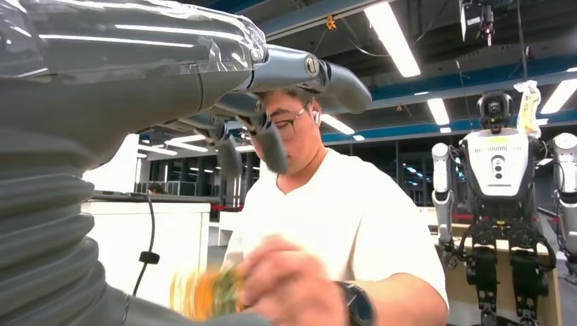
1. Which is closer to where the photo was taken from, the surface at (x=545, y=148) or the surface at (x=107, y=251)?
The surface at (x=107, y=251)
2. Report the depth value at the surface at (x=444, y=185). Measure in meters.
1.71 meters
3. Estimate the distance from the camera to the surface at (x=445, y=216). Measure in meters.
1.72 meters
